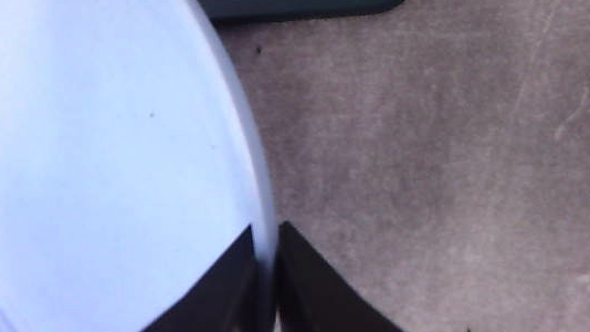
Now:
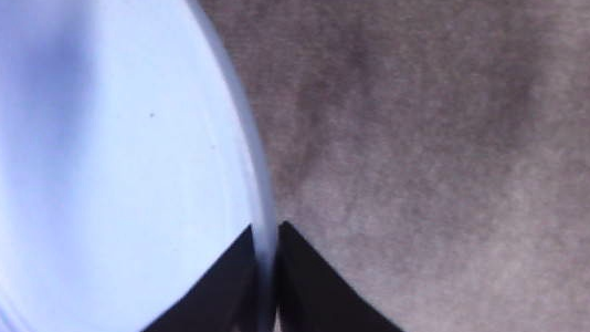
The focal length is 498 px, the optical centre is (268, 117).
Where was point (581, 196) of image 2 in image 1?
[392, 248]
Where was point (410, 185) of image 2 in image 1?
hidden
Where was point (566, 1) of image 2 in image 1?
[362, 107]
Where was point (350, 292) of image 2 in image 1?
on the gripper
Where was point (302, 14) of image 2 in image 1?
hidden
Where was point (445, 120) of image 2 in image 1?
[296, 202]
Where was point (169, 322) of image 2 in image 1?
on the gripper
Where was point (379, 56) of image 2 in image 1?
hidden
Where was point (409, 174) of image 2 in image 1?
hidden
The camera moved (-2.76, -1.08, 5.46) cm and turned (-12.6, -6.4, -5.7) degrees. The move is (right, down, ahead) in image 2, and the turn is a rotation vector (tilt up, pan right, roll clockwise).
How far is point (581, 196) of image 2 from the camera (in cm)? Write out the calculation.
In image 1: (392, 248)
Lens distortion: small
Corrected for the turn = (392, 248) rotated by (12.6, 6.4, 5.7) degrees = (439, 152)
Disparity in x = 439 - 581 = -142 px
Pixels from centre = 439 - 268 = 171 px
Depth = (focal length * move right - pixels from centre * move ahead) / disparity = (498 * (-2.76) - 171 * 5.46) / (-142) = (-1374.48 - 933.66) / (-142) = -2308.14 / (-142) = 16.3 cm
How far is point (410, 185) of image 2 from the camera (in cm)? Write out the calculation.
In image 1: hidden, so can't triangulate
Depth by eye: about 19.5 cm
